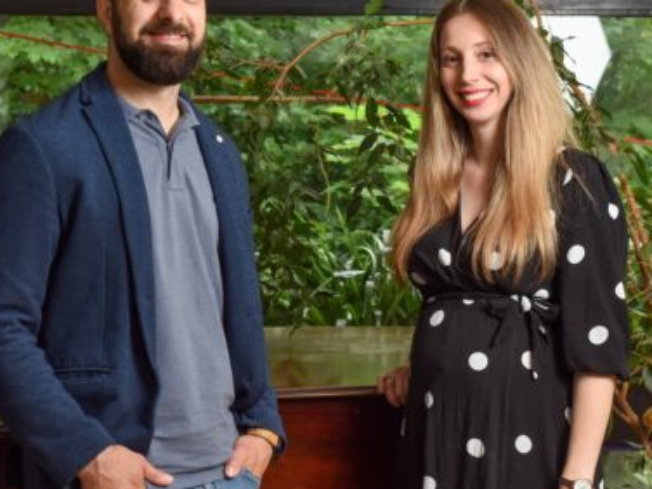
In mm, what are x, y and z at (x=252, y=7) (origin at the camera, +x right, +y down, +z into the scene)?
(-220, -706, 4768)

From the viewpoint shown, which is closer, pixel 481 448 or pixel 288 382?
pixel 481 448

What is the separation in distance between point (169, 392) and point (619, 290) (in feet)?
2.23

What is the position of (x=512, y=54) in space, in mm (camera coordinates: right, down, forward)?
(279, -285, 2417)

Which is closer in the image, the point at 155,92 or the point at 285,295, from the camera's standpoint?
the point at 155,92

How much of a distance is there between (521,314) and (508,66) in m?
0.37

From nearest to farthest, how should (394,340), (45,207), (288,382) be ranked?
(45,207)
(288,382)
(394,340)

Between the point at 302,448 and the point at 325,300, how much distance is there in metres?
1.97

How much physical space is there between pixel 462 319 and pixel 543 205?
215mm

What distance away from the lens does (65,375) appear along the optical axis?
208 centimetres

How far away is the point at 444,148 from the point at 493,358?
35cm

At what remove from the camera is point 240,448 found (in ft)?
7.39

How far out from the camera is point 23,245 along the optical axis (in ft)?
6.63

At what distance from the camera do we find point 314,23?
4948mm

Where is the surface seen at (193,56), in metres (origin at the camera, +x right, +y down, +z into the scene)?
(-0.18, -0.26, 2.20)

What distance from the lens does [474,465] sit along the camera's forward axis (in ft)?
7.80

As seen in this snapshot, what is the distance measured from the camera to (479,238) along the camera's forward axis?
239 centimetres

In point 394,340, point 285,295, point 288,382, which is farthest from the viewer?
point 285,295

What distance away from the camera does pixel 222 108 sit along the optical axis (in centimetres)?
493

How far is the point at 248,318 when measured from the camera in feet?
7.43

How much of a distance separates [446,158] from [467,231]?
5.5 inches

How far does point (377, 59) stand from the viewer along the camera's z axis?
3.89 m
